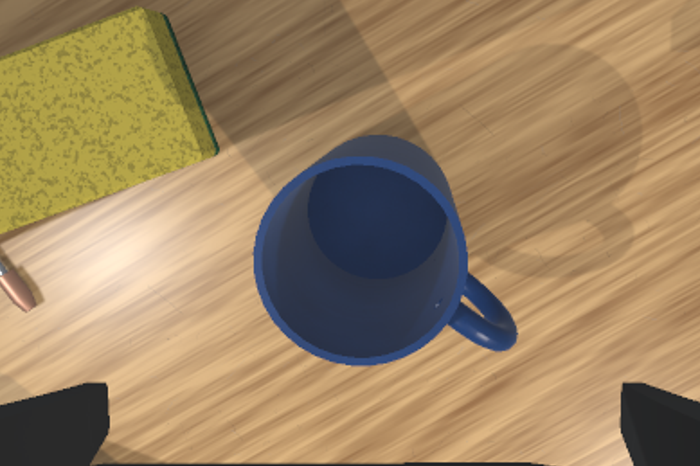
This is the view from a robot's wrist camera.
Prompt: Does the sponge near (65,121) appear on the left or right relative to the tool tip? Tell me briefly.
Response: Left.

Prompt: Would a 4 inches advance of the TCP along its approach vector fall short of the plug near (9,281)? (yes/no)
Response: Yes

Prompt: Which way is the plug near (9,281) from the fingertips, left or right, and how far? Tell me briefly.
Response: 7.3 inches to the left or so.

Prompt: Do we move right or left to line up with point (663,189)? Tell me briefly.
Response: Right, judging by the image.

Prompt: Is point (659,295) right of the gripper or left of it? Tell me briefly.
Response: Right!

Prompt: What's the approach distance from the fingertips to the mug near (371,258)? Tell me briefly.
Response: Approx. 8.0 inches.

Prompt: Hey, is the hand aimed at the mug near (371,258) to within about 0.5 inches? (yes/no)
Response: No

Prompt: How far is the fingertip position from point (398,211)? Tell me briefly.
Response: 8.0 inches in a straight line.

